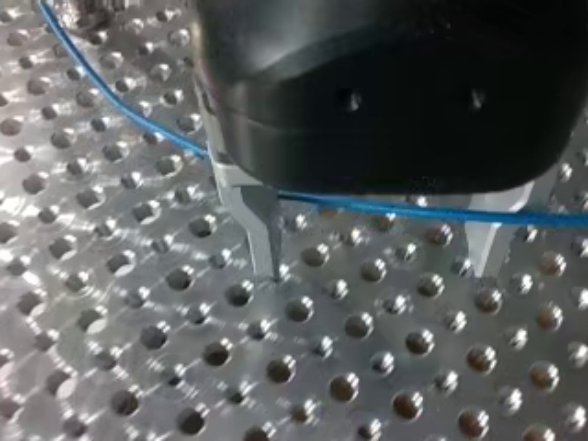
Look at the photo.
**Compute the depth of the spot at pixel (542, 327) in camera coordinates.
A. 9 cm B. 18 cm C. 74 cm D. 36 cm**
B

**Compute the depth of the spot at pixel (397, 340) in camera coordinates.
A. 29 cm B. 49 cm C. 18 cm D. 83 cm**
C

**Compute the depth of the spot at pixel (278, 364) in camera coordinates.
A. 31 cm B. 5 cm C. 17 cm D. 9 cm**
C

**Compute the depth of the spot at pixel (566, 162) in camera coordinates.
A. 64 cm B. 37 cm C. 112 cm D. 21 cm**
D

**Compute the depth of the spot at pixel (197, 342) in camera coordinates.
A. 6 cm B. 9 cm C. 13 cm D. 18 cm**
D

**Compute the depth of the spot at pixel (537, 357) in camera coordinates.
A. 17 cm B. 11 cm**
A

